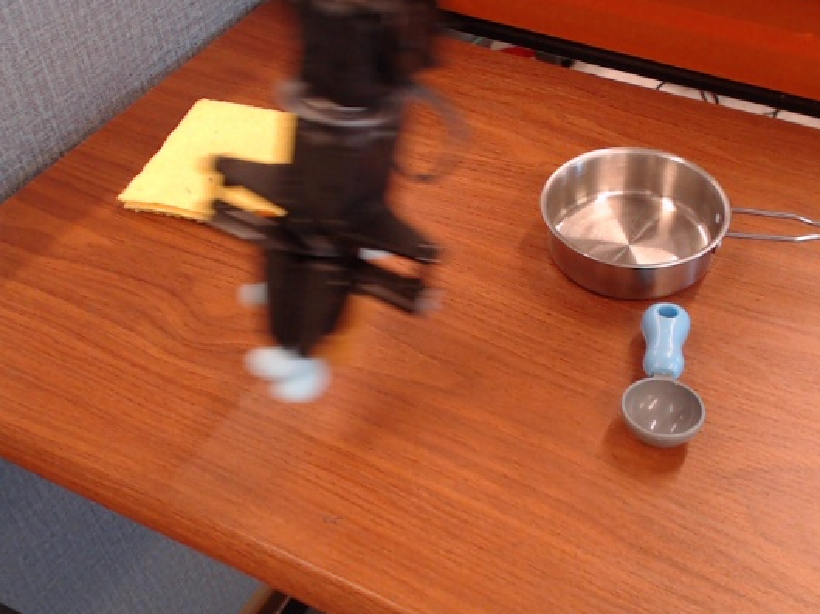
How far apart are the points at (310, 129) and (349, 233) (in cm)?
4.0
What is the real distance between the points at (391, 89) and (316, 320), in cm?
9.2
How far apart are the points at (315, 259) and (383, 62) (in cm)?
8.1
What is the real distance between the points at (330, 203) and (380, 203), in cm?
3.0
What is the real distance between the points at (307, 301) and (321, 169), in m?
0.055
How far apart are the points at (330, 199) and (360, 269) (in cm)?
3.2
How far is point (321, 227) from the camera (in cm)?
34.3
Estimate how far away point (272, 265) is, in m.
0.357
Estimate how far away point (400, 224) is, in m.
0.354
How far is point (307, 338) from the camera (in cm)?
37.0
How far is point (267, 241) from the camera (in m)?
0.354
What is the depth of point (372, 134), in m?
0.337
